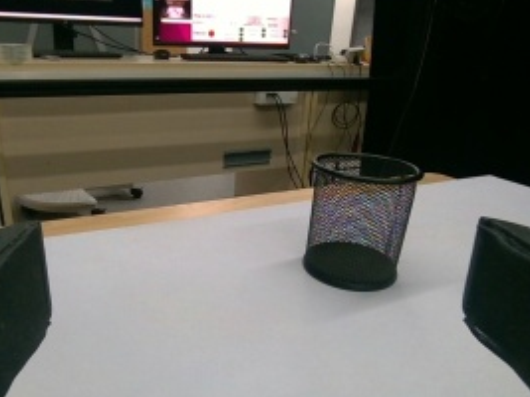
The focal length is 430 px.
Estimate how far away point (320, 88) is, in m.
1.358
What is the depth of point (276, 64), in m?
1.665
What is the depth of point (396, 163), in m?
0.380
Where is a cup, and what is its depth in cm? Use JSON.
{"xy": [364, 183], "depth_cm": 32.5}
